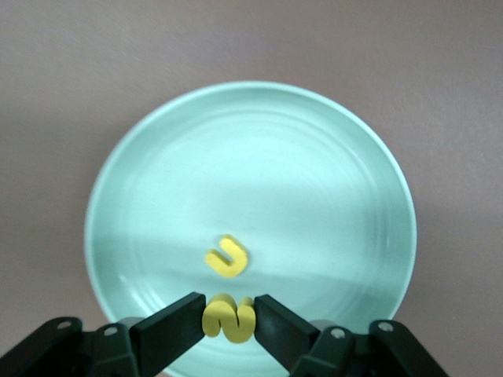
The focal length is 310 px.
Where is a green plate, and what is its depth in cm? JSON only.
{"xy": [268, 164], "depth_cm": 19.2}
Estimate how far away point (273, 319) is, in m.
0.126
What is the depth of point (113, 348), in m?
0.101
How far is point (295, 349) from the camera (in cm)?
10.2
